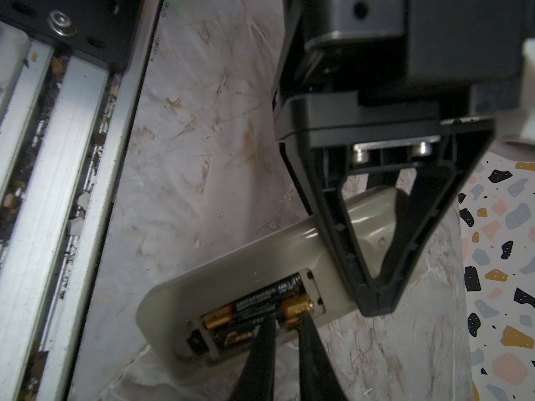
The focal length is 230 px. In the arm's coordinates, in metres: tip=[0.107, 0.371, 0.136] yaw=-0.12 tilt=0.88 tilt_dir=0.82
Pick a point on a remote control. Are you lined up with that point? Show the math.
Remote control: pixel (250, 256)
Going straight down, the gripper lands at: (283, 325)
Gap right in the picture ≈ -0.015 m
Gap up in the picture ≈ 0.026 m
Picture right, in the arm's axes = (cos(yaw), sin(yaw)) = (cos(-0.12), sin(-0.12)) = (0.993, -0.120)
Picture up, in the arm's axes = (-sin(yaw), cos(yaw)) = (0.120, 0.993)
Move = gap right · picture right + gap up · picture up = -0.015 · (0.993, -0.120) + 0.026 · (0.120, 0.993) = (-0.012, 0.028) m
Target = tip + move = (0.107, 0.371) + (-0.012, 0.028) = (0.095, 0.399) m
Distance to move = √((-0.012)² + 0.028²) = 0.030 m
Lined up (within 0.02 m)? 0.030 ≥ 0.02, so no
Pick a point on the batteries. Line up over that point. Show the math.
Batteries: pixel (256, 298)
Going straight down, the gripper lands at: (283, 325)
Gap right in the picture ≈ -0.010 m
Gap up in the picture ≈ 0.010 m
Picture right, in the arm's axes = (cos(yaw), sin(yaw)) = (cos(-0.12), sin(-0.12)) = (0.993, -0.120)
Picture up, in the arm's axes = (-sin(yaw), cos(yaw)) = (0.120, 0.993)
Move = gap right · picture right + gap up · picture up = -0.010 · (0.993, -0.120) + 0.010 · (0.120, 0.993) = (-0.009, 0.011) m
Target = tip + move = (0.107, 0.371) + (-0.009, 0.011) = (0.098, 0.382) m
Distance to move = √((-0.009)² + 0.011²) = 0.014 m
Lined up already (within 0.02 m)? 0.014 < 0.02, so yes
